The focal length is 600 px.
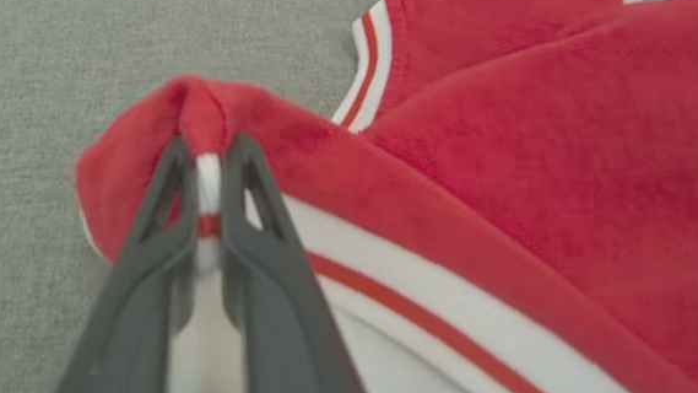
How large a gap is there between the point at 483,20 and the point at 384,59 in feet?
0.10

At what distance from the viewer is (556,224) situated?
0.15 m

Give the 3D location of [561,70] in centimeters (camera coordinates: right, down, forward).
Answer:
(5.0, -3.1, 15.7)

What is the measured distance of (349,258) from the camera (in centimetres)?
12.7

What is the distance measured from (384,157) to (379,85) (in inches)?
2.80

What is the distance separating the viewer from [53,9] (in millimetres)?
207

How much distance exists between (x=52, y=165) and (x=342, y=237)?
0.09m

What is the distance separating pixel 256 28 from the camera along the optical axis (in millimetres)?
218

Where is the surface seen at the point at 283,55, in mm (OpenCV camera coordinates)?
(-22, -50, 211)

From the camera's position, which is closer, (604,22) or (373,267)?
(373,267)

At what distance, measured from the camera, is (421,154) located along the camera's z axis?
15.3 centimetres

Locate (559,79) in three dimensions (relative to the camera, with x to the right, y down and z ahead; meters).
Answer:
(0.050, -0.029, 0.157)

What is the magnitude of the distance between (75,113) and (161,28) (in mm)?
52

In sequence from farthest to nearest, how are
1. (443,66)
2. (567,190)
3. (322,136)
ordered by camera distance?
(443,66) > (567,190) > (322,136)

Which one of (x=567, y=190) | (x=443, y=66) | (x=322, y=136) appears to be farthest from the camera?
(x=443, y=66)

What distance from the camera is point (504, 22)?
0.622ft

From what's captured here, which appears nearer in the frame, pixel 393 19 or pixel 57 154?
pixel 57 154

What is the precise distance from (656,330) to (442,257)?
0.05 meters

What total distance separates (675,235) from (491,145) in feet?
0.14

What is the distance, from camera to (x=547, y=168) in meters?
0.15

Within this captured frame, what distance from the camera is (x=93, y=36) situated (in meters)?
0.20

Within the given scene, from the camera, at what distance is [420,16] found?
7.85 inches

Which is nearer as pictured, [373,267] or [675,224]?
[373,267]
